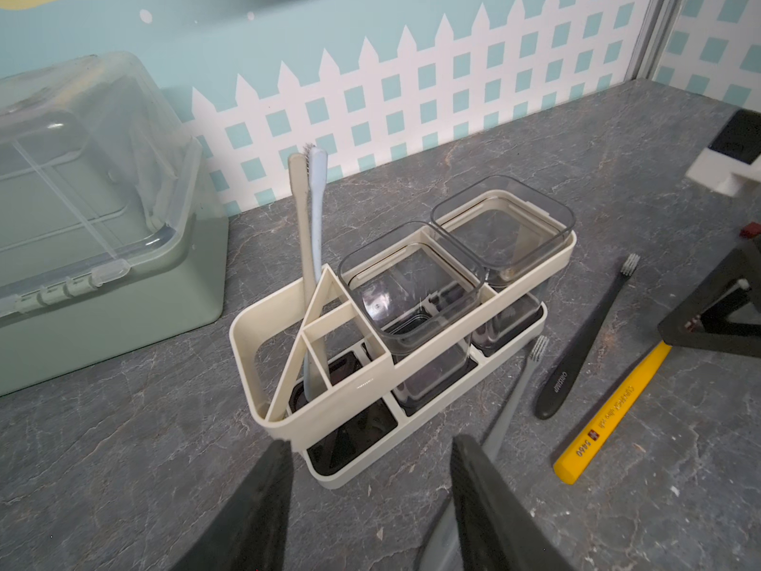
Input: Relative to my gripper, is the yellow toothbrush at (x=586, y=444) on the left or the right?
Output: Pretty sure it's right.
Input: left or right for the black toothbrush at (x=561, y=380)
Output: Right for the black toothbrush at (x=561, y=380).
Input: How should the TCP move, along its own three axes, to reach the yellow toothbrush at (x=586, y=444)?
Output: It's 145 millimeters right, 104 millimeters down and 81 millimeters forward in the gripper's frame.
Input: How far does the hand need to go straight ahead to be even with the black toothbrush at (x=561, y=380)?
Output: That'd be 124 millimeters.
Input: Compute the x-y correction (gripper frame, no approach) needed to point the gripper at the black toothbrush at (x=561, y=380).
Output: The in-plane displacement from the gripper axis to the black toothbrush at (x=561, y=380) amounts to 148 millimeters right and 91 millimeters down.
